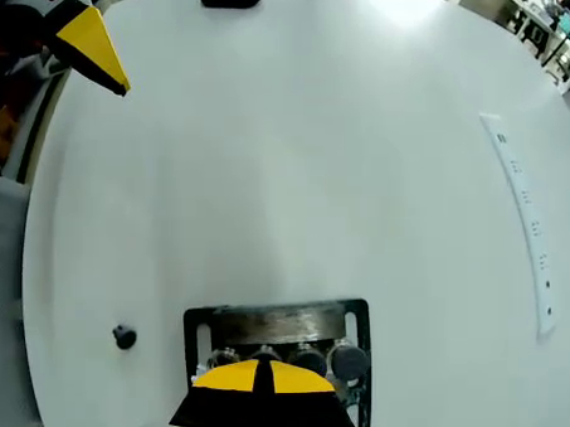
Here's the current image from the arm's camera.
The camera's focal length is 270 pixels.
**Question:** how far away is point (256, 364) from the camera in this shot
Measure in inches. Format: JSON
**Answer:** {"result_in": 3.8}

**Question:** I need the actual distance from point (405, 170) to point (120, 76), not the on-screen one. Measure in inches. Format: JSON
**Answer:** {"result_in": 9.3}

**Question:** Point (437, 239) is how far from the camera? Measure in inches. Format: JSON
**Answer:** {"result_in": 8.5}

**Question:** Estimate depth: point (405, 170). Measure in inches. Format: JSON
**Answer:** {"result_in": 9.3}

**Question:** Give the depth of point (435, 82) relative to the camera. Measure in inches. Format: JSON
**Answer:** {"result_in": 11.4}

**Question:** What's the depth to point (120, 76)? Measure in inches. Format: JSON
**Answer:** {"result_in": 3.5}

